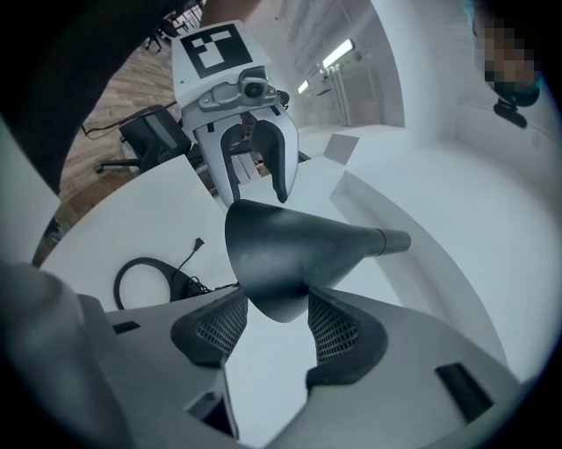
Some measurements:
How far is the spot at pixel column 208, row 124 from me, looking through this camera, in mm? -> 101 mm
Tell me the distance between the shade @ column 289, row 255 and the spot at pixel column 386, row 295. Give it in mm. -> 520 mm
